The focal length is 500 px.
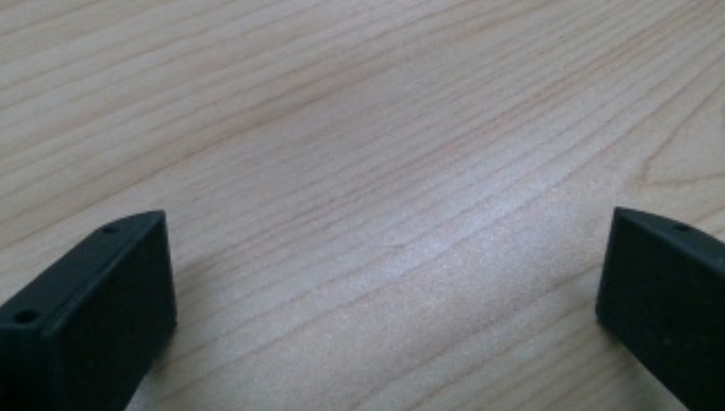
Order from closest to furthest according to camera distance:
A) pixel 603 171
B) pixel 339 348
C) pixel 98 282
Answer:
pixel 98 282 → pixel 339 348 → pixel 603 171

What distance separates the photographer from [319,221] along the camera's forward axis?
109 millimetres

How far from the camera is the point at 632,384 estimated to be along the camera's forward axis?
0.318 ft

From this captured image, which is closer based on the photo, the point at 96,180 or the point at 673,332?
the point at 673,332

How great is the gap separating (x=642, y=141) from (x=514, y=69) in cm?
3.5

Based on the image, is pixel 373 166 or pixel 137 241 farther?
pixel 373 166

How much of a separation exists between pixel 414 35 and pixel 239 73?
48 mm

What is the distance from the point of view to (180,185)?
0.11 m

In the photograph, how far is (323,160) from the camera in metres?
0.12

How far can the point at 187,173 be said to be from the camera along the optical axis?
113 mm

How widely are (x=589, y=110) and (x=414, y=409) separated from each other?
8.5 cm

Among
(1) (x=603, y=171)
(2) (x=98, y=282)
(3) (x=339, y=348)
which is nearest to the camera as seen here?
(2) (x=98, y=282)

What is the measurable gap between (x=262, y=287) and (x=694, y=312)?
0.07 m

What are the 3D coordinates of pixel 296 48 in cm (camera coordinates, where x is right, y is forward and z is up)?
(-1.8, 13.2, 4.2)

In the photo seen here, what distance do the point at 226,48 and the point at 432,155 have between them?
6.3 cm

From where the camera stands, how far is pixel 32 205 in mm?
108

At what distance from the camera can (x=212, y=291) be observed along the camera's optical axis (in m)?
0.10

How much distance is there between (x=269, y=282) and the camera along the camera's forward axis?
0.336 feet

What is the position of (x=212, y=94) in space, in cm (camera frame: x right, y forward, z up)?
(-3.8, 12.4, 2.8)

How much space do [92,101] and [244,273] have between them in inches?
2.48

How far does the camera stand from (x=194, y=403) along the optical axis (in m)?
0.09

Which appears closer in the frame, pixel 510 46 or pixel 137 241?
pixel 137 241

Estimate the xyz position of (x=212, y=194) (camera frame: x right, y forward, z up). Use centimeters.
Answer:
(-3.4, 11.1, 0.3)
